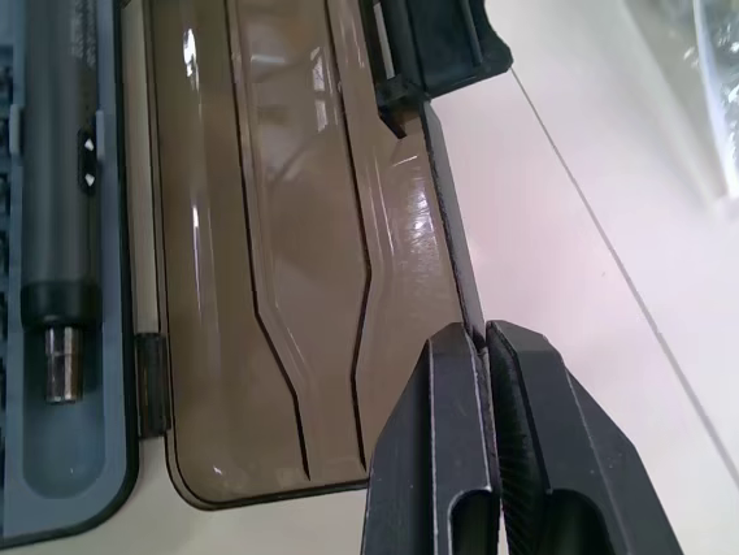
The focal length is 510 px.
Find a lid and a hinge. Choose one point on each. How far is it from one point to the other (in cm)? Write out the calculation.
Lid: pixel (348, 221), depth ≈ 12.9 cm
Hinge: pixel (152, 345), depth ≈ 13.6 cm
Difference across the image ≈ 6.2 cm
Depth difference = 13.6 - 12.9 = 0.7 cm
Straight-line distance = √(difference across the image² + depth difference²) = √(6.2² + 0.7²) = 6.2 cm
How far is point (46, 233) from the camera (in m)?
0.138
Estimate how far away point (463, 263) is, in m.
0.116
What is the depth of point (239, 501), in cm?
12.7
